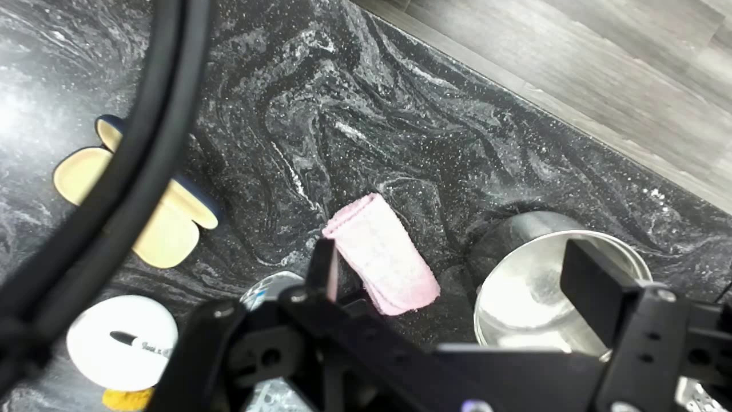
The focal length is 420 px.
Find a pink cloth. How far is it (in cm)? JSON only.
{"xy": [374, 245], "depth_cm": 47.4}
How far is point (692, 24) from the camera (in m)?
1.395
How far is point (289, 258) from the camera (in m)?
0.503
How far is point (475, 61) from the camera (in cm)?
142.2
